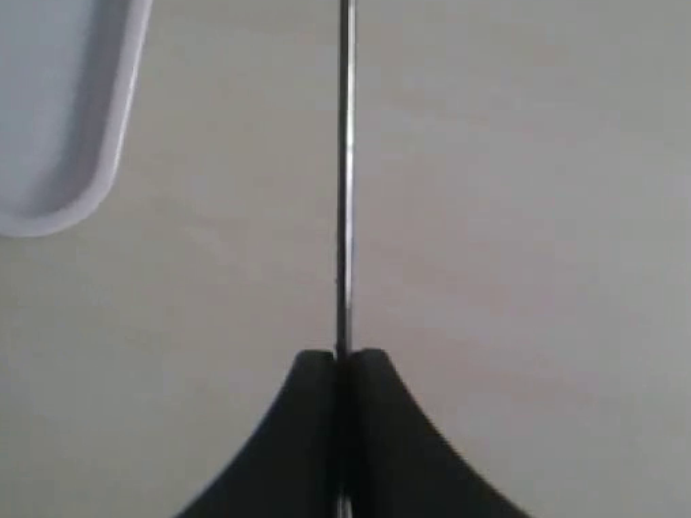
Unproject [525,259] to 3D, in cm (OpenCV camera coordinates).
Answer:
(6.5, 0.0, 24.3)

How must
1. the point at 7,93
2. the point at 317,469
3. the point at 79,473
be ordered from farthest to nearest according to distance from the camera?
1. the point at 79,473
2. the point at 7,93
3. the point at 317,469

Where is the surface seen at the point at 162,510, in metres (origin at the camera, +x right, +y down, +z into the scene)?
(-0.066, 0.090, 0.248)

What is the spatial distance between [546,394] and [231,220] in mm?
131

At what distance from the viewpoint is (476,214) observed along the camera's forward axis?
0.786 feet

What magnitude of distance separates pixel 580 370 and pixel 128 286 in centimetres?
16.5

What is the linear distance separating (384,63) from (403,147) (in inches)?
1.18

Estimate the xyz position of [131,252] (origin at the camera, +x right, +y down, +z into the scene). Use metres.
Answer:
(-0.074, -0.002, 0.232)

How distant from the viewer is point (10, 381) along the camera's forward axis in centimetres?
23.6

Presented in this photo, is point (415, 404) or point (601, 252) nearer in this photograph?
point (415, 404)

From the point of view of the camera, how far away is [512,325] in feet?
0.810

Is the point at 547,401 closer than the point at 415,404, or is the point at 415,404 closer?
the point at 415,404

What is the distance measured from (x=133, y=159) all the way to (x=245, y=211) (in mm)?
42

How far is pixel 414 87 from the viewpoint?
0.231m

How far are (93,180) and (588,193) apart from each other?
0.172 meters

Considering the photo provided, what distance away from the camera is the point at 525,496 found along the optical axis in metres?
0.258

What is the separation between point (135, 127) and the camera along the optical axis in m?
0.225

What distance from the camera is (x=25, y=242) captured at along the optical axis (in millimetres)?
228

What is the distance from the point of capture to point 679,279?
0.249 meters

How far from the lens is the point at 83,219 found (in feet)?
0.750

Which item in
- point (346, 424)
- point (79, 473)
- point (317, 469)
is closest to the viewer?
point (317, 469)

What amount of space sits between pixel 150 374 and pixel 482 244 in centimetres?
12.7
